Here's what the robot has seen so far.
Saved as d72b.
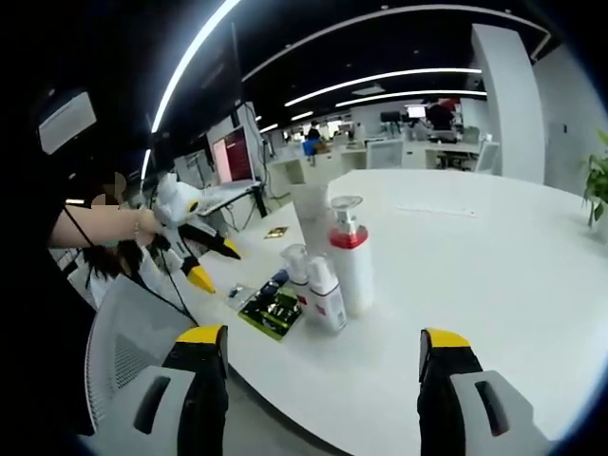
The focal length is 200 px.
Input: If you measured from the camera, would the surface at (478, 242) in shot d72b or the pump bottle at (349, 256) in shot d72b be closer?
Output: the pump bottle at (349, 256) in shot d72b
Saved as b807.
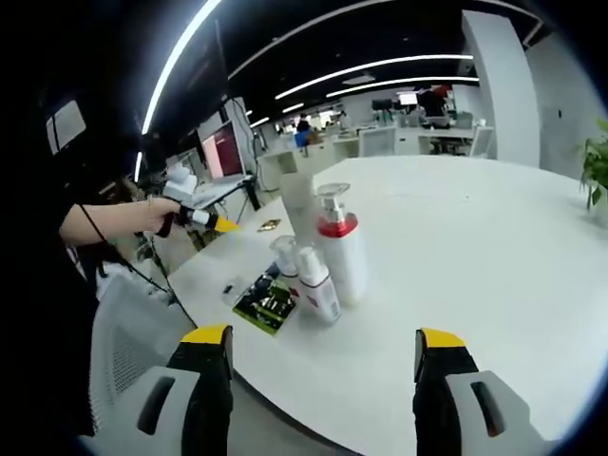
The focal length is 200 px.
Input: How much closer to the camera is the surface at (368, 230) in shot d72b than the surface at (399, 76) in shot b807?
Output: 302.1 cm
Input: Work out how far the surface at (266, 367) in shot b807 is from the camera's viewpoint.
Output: about 21.1 cm
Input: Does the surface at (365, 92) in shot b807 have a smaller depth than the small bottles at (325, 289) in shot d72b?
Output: no
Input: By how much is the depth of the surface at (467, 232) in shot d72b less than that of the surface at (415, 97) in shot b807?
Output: 323.6 cm
